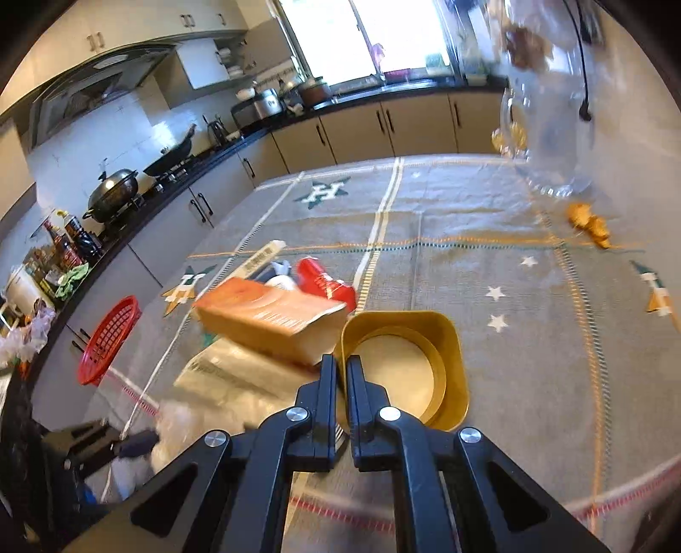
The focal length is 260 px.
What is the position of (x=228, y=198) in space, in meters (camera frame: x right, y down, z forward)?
(-0.552, -0.492, 1.196)

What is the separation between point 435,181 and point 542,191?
166mm

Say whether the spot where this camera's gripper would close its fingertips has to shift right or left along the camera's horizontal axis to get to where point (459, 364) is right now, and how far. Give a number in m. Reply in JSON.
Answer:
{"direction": "right", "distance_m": 0.066}

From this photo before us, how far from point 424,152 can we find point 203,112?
1622 millimetres

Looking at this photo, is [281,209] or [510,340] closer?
[510,340]

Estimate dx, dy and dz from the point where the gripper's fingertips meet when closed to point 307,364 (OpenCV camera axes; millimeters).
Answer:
(-17, 3, 11)

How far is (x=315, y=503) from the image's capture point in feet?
0.405

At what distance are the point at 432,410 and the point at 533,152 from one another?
364 millimetres

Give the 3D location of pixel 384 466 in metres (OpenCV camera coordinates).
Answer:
(0.015, 0.053, 0.066)

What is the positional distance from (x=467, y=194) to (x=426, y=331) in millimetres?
251

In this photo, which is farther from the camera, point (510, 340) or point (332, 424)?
point (510, 340)

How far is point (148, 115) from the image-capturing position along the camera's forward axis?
1048mm

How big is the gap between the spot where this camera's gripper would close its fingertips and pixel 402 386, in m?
0.038

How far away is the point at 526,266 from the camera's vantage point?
0.635 feet

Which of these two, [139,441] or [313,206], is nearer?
[139,441]

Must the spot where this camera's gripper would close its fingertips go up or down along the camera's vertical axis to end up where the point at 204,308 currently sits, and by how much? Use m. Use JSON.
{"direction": "up", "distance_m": 0.026}

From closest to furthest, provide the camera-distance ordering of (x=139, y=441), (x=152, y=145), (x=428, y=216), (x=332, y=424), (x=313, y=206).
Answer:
(x=332, y=424)
(x=139, y=441)
(x=428, y=216)
(x=313, y=206)
(x=152, y=145)

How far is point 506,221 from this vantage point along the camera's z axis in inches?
9.44

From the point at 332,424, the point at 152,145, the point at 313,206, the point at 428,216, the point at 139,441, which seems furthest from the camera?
the point at 152,145

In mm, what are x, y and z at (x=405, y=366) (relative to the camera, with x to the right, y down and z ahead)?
(39, 41, 139)

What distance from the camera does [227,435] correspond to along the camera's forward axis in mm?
67

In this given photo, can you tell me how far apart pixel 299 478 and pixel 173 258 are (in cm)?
107.7

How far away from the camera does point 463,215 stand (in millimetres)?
268

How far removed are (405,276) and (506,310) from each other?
96 mm

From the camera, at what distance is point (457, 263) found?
22.3 cm

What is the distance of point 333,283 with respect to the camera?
196 millimetres

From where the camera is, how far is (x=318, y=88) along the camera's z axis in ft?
4.567
